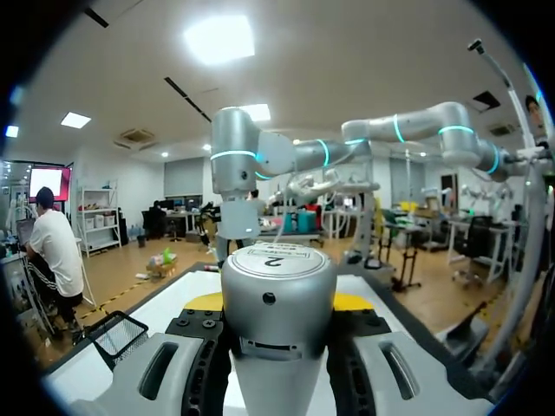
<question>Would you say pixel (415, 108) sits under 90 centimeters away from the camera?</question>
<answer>no</answer>
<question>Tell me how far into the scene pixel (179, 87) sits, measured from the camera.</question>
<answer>175.9 centimeters</answer>
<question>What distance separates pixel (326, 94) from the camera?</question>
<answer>228.2 centimeters</answer>
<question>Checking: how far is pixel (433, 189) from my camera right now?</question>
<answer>344.3 centimeters</answer>
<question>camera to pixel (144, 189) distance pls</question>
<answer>434.0 centimeters</answer>
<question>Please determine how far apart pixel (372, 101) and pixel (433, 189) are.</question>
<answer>287.1 centimeters</answer>
